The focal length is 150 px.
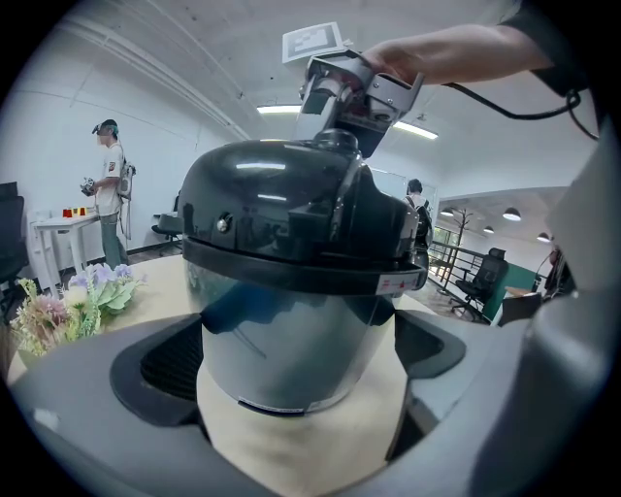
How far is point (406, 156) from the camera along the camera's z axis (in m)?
3.07

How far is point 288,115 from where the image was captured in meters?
3.24

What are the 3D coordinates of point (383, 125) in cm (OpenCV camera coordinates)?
(9.8, -15.6, 14.3)

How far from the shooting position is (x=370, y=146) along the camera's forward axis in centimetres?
17.5

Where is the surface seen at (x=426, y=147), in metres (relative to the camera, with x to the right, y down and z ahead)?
(3.244, -2.726, 2.858)

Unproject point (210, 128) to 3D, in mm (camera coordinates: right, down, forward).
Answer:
(-2300, -2796, 2494)

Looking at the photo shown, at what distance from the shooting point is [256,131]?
3472 mm

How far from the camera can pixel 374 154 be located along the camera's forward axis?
3.23 meters

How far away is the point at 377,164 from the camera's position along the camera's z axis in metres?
3.27

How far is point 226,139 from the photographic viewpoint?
10.236 feet

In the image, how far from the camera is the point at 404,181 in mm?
3221

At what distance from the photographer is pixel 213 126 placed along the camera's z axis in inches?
101.13
